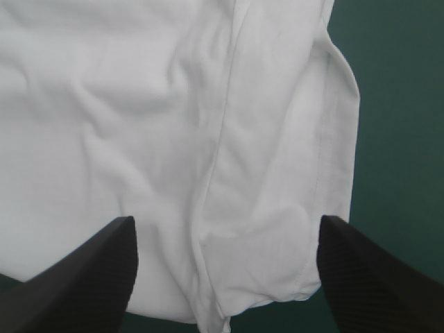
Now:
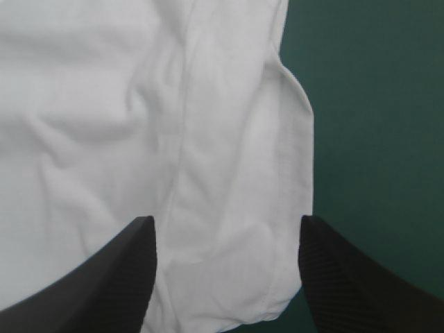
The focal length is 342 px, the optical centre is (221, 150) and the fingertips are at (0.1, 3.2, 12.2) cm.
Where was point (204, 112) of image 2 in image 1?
[248, 87]
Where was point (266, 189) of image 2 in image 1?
[305, 171]
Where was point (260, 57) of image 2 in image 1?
[310, 34]
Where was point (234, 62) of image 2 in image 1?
[282, 38]
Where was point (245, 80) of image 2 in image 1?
[293, 57]
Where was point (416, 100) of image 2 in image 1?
out of view
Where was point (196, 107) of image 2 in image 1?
[241, 83]
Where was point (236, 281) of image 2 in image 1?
[271, 259]
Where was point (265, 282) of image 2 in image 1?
[299, 262]
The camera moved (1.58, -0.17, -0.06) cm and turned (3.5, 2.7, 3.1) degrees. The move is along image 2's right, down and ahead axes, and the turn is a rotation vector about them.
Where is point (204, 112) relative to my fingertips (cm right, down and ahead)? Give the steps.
In image 1: (248, 87)
Lens distortion: small
Corrected for the turn = (248, 87) rotated by (-3.5, -2.7, -3.1) degrees = (229, 108)
Parallax in x = 229 − 204 = 25 px
Pixels from centre = 229 − 221 = 8 px
Depth = (focal length × move right − pixels from centre × move ahead) ÷ parallax = (342 × 1.58 − 8 × (-0.06)) ÷ 25 = (540.36 − (-0.48)) ÷ 25 = 540.84 ÷ 25 = 21.6 cm
Right of the camera = (x − centre x) × depth ÷ focal length = (204 − 221) × 21.6 ÷ 342 = -1.1 cm
Down from the camera = (y − centre y) × depth ÷ focal length = (112 − 150) × 21.6 ÷ 342 = -2.4 cm
From the fingertips = (right, down, depth) − fingertips = (-1.1, -2.4, 21.6) − (0.1, 3.2, 12.2) = (-1.2, -5.6, 9.4) cm
Between the fingers? no
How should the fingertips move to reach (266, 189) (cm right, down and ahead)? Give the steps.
In image 1: (305, 171)
Lens distortion: small
Corrected for the turn = (305, 171) rotated by (-3.5, -2.7, -3.1) degrees = (290, 188)
Parallax in x = 290 − 266 = 24 px
Pixels from centre = 290 − 221 = 69 px
Depth = (focal length × move right − pixels from centre × move ahead) ÷ parallax = (342 × 1.58 − 69 × (-0.06)) ÷ 24 = (540.36 − (-4.14)) ÷ 24 = 544.5 ÷ 24 = 22.7 cm
Right of the camera = (x − centre x) × depth ÷ focal length = (266 − 221) × 22.7 ÷ 342 = 3.0 cm
Down from the camera = (y − centre y) × depth ÷ focal length = (189 − 150) × 22.7 ÷ 342 = 2.6 cm
From the fingertips = (right, down, depth) − fingertips = (3.0, 2.6, 22.7) − (0.1, 3.2, 12.2) = (2.9, -0.6, 10.5) cm
Between the fingers? no
